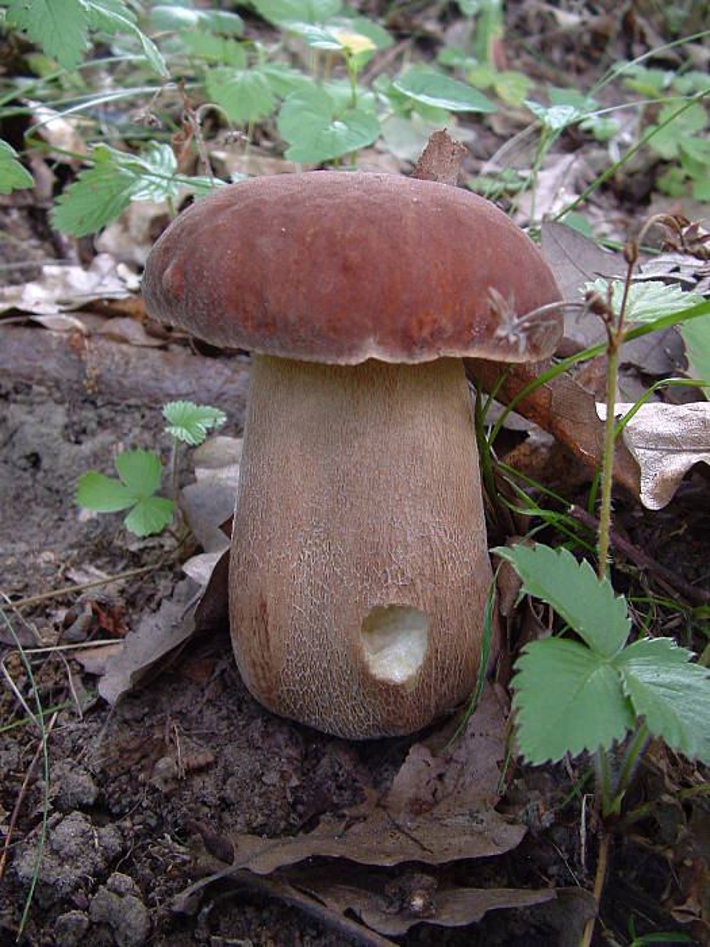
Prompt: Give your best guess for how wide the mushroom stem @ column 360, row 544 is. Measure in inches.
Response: 2.6in

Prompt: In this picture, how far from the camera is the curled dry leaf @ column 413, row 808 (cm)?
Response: 27.8cm

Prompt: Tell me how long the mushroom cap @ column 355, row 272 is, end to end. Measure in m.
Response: 0.093m

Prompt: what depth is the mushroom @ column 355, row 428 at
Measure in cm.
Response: 28.0cm

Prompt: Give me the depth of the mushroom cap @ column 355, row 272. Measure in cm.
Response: 24.6cm

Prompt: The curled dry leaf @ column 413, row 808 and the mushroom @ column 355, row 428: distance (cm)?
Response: 9.7cm

